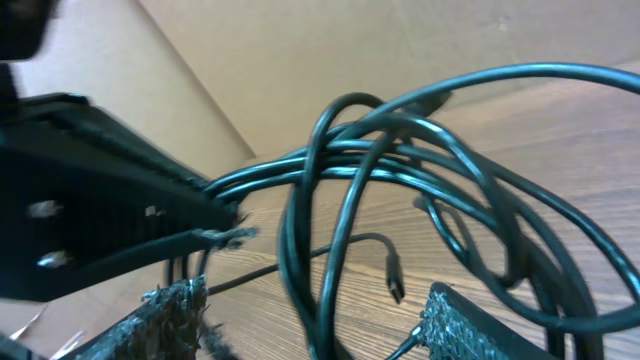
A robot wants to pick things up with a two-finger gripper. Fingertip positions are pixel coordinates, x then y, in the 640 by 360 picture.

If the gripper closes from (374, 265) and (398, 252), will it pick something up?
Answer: No

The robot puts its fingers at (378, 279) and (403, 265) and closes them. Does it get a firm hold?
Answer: No

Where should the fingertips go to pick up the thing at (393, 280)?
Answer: [[374, 297], [420, 277]]

